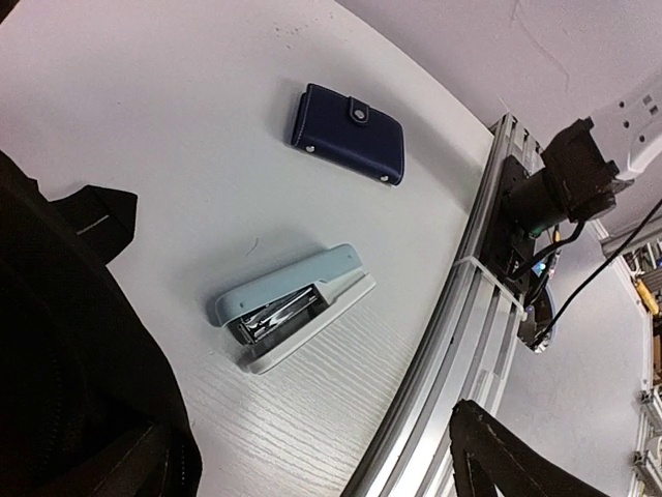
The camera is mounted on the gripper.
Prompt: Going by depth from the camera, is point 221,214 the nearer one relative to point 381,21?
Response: yes

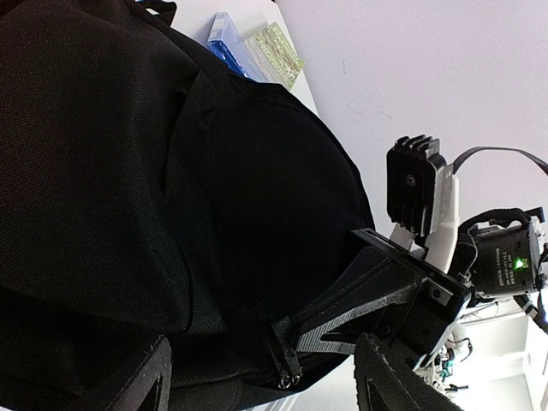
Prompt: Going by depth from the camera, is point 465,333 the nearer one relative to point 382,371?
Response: no

